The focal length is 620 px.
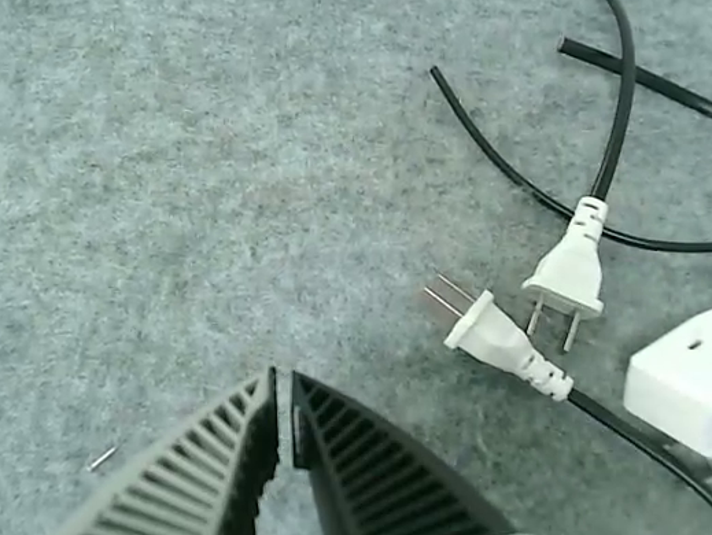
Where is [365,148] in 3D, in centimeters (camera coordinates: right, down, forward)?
(0.3, -3.4, 17.9)

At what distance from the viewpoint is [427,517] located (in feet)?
0.28

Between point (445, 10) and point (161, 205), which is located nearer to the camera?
point (161, 205)

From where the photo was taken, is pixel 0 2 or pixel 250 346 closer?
pixel 250 346

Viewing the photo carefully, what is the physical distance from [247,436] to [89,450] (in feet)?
0.21

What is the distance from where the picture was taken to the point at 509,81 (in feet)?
0.62

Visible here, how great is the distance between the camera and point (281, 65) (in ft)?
0.60

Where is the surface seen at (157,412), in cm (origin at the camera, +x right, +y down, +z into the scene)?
(-4.8, 3.5, 15.0)

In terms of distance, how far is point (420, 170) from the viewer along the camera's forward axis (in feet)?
0.58

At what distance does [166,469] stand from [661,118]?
169 mm

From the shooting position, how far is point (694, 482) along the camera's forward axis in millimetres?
151

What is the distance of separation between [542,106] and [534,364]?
0.258ft

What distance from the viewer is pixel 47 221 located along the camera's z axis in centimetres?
16.2

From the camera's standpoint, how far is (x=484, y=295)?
0.16m

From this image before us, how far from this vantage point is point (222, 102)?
0.18 m

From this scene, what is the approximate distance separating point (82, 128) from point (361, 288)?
0.292 ft

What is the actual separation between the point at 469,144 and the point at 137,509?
0.14 metres

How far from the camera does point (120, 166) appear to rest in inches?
6.67

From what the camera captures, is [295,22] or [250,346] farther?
[295,22]

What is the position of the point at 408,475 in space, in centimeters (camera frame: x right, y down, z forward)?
(0.8, 3.1, 9.3)

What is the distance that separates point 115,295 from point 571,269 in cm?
11.7
